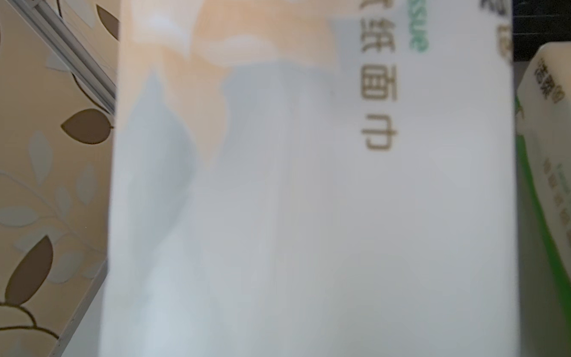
Input: Estimate the distance between the camera and the spot at pixel (550, 77). Give it in millimetres. No need to be exact.
Output: Approx. 117 mm
Input: Depth reading at the spot at pixel (63, 132) in millimetres? No need to be exact.
Output: Approx. 594 mm
Input: Check: the spot at pixel (18, 293) nearer than 1100 mm to camera?
Output: Yep
Input: Tell me the distance from the viewpoint to the spot at pixel (377, 50). Give it in millimetres. No need to be exact.
Output: Approx. 55 mm
Input: What depth would a depth sensor at the camera report for the spot at pixel (31, 103) in millimetres? No need to be exact.
Output: Approx. 539 mm
Input: Give me the range from the camera to the spot at pixel (75, 70). Give it in millimetres. No need to be exact.
Output: Approx. 558 mm
